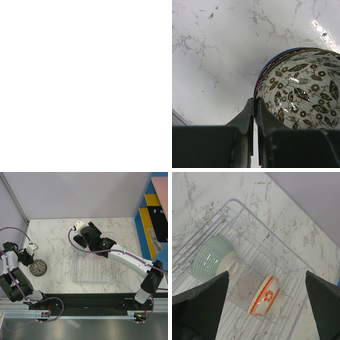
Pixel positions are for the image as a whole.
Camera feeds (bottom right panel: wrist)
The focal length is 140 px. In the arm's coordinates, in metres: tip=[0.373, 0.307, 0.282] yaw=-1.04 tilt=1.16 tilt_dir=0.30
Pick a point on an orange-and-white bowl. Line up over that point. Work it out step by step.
Orange-and-white bowl: at (265, 296)
Going straight down, the gripper lands at: (222, 284)
Gap right in the image ≈ 0.069 m
Gap up in the image ≈ -0.027 m
Image right, in the arm's axes = (cos(yaw), sin(yaw)) = (cos(-1.04), sin(-1.04)) = (0.506, -0.862)
Image up, in the arm's axes = (-sin(yaw), cos(yaw)) = (0.862, 0.506)
Move = gap right × image right + gap up × image up = 0.069 × (0.506, -0.862) + (-0.027) × (0.862, 0.506) = (0.012, -0.073) m
New position = tip + move = (0.373, 0.307) + (0.012, -0.073) = (0.385, 0.234) m
Distance to move = √(0.012² + (-0.073)²) = 0.074 m
Lined up before moving (within 0.02 m)? 0.074 ≥ 0.02, so no
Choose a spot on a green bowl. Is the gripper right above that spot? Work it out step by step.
Green bowl: at (213, 261)
Going straight down, the gripper lands at: (222, 284)
Gap right in the image ≈ -0.042 m
Gap up in the image ≈ 0.039 m
Image right, in the arm's axes = (cos(yaw), sin(yaw)) = (cos(-1.04), sin(-1.04)) = (0.506, -0.862)
Image up, in the arm's axes = (-sin(yaw), cos(yaw)) = (0.862, 0.506)
Move = gap right × image right + gap up × image up = -0.042 × (0.506, -0.862) + 0.039 × (0.862, 0.506) = (0.012, 0.056) m
New position = tip + move = (0.373, 0.307) + (0.012, 0.056) = (0.385, 0.363) m
Distance to move = √(0.012² + 0.056²) = 0.057 m
Lined up (within 0.02 m)? 0.057 ≥ 0.02, so no
